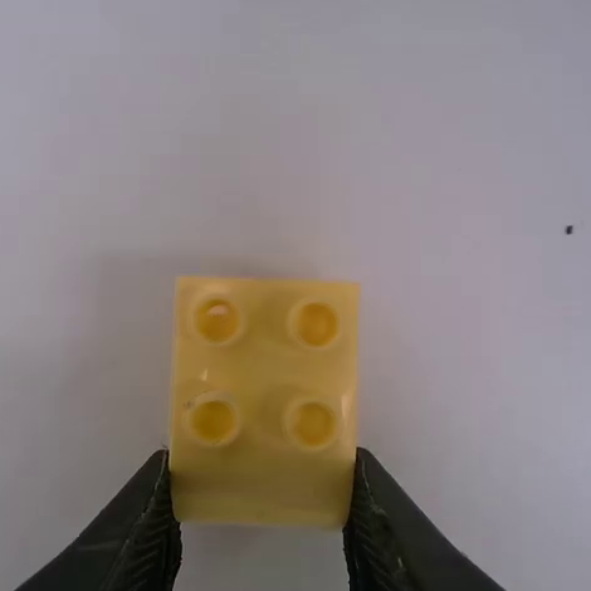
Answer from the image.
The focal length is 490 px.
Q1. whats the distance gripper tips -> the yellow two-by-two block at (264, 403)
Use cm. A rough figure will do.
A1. 2

